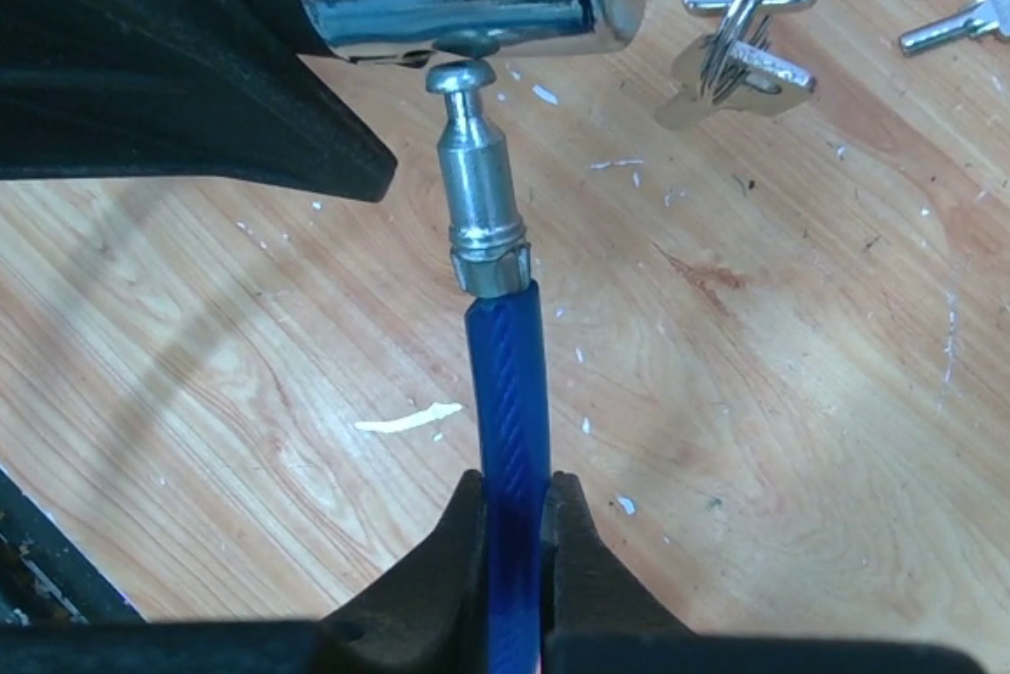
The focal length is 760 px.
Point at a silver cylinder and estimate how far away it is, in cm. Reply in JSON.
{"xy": [387, 20], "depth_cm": 9.5}
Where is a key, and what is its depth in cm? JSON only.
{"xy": [1005, 13], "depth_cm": 20.7}
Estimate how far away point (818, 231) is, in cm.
21.7
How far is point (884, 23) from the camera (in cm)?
21.4
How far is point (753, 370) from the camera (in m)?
0.22
